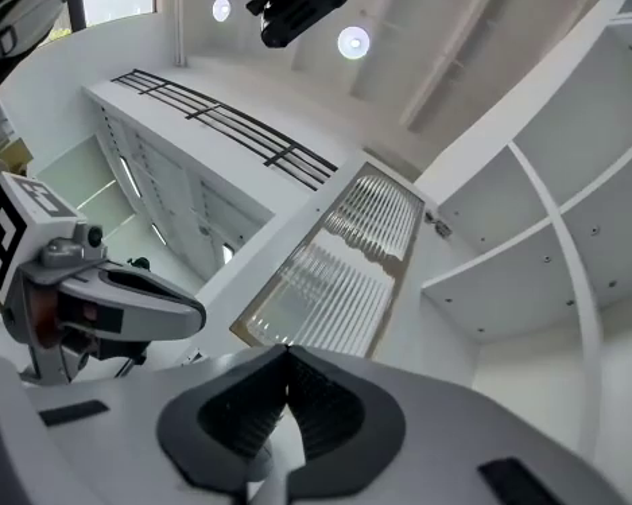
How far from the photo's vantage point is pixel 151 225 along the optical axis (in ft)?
17.069

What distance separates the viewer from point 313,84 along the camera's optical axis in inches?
132.12

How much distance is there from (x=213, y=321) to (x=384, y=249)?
34.8 centimetres

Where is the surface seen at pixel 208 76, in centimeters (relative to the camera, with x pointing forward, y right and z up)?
(324.3, -225.8, 389.9)

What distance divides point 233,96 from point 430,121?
3.788m

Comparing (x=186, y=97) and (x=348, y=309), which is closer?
(x=348, y=309)

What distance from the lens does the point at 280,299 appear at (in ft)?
1.010

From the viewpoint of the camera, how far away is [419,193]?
1.905 ft

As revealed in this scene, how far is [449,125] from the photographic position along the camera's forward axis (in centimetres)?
320.6

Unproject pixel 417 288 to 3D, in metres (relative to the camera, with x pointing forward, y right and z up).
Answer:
(0.405, 0.209, -0.075)

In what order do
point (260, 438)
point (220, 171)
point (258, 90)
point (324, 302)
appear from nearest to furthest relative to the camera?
point (260, 438) → point (324, 302) → point (220, 171) → point (258, 90)

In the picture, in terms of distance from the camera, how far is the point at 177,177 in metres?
2.642

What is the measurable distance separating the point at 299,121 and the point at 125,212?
20.411 feet

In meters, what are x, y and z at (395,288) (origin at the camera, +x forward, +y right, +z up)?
(0.387, 0.155, -0.070)

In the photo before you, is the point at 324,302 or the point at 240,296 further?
the point at 324,302

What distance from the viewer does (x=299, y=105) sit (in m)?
3.420

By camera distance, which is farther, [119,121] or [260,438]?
[119,121]

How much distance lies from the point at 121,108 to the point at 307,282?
13.285 feet

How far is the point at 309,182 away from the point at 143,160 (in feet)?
11.271

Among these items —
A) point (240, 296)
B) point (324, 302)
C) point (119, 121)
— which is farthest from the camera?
point (119, 121)

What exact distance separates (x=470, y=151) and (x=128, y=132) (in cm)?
478.8

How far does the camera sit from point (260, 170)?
202.2 centimetres

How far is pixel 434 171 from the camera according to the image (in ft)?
5.574
